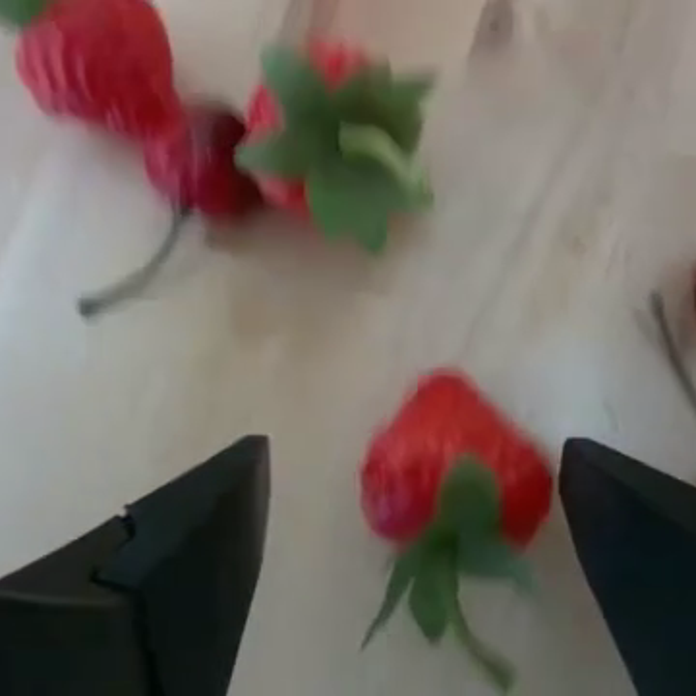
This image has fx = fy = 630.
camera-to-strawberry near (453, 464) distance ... 10.5 cm
